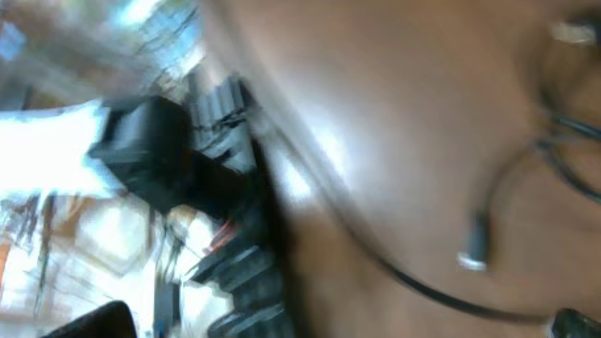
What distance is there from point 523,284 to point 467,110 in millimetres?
151

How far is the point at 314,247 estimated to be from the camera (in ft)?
1.333

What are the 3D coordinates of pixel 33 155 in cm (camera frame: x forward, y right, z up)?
(37.2, -21.6, 1.1)

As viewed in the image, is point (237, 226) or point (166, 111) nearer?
point (166, 111)

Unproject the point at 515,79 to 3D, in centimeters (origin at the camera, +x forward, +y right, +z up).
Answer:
(33.3, 17.6, 7.3)

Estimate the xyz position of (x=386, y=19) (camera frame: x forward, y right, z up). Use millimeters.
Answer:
(460, 95, 163)

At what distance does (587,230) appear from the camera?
25.9cm

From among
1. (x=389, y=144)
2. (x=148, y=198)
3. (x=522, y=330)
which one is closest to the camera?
(x=522, y=330)

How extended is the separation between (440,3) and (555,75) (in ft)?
0.500

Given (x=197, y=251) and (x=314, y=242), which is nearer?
(x=314, y=242)

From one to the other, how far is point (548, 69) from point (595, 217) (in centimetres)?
12.5

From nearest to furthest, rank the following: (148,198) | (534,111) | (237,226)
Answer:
(534,111) → (148,198) → (237,226)

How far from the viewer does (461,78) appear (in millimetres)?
368

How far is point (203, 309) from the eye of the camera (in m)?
0.464

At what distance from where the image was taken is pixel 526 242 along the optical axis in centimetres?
28.2

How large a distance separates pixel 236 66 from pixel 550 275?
1.623 ft

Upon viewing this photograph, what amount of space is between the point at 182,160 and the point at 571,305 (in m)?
0.303

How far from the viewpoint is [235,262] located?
42.1 centimetres

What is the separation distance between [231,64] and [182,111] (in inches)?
10.89

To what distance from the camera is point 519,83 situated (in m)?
0.329

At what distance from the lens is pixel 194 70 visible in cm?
70.9

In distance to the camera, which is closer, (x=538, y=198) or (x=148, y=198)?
(x=538, y=198)

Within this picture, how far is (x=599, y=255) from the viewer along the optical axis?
0.250 m
